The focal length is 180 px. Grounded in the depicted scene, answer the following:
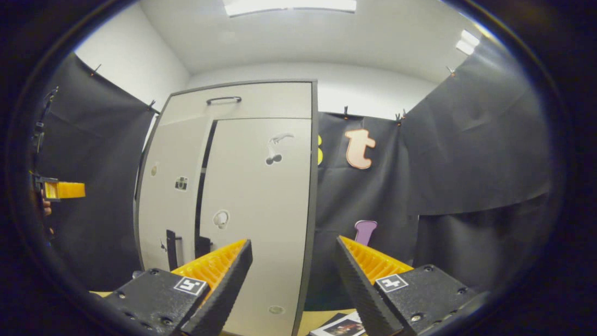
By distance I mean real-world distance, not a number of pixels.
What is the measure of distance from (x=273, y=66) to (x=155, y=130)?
151.6 cm

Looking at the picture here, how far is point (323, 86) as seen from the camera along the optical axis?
1325mm

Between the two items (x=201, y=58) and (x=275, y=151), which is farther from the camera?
(x=201, y=58)

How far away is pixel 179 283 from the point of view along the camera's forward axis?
5.4cm

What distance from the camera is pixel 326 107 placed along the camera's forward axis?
1.165m

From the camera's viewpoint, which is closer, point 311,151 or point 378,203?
point 311,151

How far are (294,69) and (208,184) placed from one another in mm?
1598

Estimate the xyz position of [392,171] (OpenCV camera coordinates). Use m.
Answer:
(0.538, 0.020, 0.900)

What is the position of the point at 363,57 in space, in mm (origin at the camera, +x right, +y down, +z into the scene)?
(694, -1285, 1364)

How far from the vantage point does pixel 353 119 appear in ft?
3.386

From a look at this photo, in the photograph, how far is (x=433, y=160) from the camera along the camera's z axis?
0.663m

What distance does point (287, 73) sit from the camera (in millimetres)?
1440

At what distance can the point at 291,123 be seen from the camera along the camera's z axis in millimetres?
413

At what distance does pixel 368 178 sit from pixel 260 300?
2.670 ft

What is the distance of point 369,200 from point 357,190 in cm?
9.4

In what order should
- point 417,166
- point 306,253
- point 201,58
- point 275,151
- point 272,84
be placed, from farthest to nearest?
point 201,58, point 417,166, point 272,84, point 275,151, point 306,253

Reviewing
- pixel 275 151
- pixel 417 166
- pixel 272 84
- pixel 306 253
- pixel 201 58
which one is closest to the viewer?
pixel 306 253

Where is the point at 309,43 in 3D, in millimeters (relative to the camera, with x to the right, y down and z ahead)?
(136, -1368, 1280)

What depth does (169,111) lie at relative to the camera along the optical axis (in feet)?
1.445

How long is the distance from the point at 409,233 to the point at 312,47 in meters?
1.899

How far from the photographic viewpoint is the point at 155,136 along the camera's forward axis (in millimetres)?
404

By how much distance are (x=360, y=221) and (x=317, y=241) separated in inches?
9.89

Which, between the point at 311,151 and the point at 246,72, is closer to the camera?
the point at 311,151
